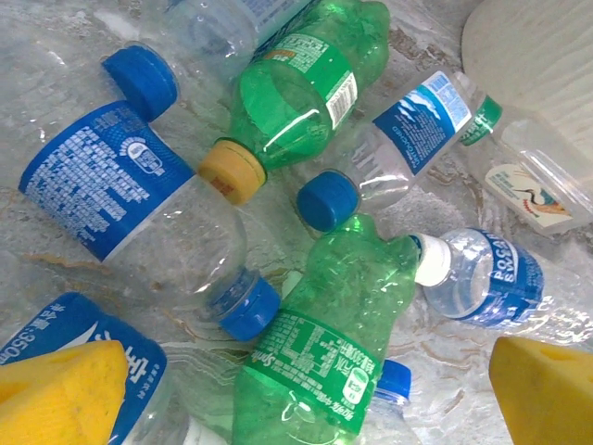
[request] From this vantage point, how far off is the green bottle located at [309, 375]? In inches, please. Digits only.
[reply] 5.9
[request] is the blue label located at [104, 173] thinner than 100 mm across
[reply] Yes
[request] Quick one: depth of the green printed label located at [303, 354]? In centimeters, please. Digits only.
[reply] 15.5
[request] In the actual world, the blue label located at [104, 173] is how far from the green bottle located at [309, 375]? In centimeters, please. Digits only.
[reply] 11.2
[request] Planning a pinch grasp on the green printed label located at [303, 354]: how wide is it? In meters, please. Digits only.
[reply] 0.030
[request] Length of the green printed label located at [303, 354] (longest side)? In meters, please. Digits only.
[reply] 0.054
